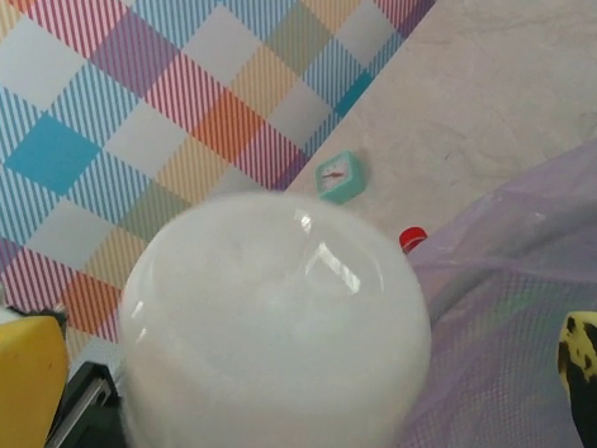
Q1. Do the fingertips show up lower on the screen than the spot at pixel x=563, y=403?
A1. No.

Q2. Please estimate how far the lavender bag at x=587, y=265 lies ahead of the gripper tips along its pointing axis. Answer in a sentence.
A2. It's 7.1cm.

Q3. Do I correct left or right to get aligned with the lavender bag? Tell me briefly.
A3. Going by the photo, right.

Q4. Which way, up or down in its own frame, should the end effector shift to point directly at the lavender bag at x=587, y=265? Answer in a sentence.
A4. Go down.

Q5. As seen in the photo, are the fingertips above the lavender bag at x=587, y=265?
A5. No.

